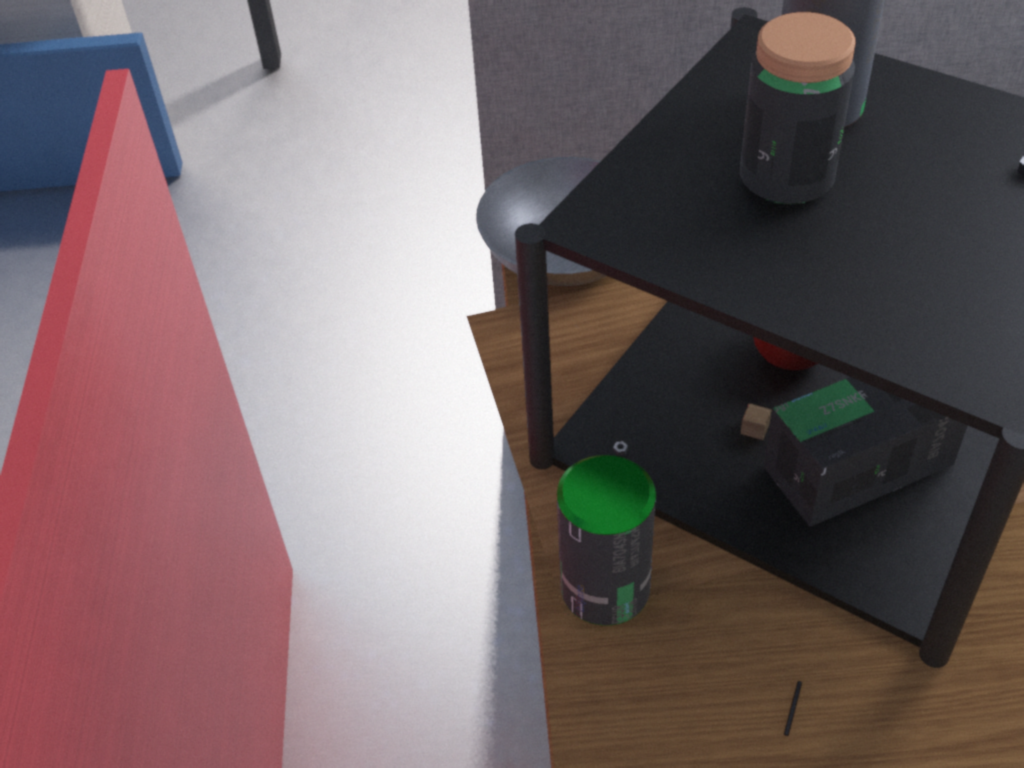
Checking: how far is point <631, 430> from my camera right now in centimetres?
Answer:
100 cm
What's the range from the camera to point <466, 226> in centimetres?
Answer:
214 cm
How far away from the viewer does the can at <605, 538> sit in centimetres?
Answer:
81 cm
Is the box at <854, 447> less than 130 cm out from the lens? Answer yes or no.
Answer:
Yes
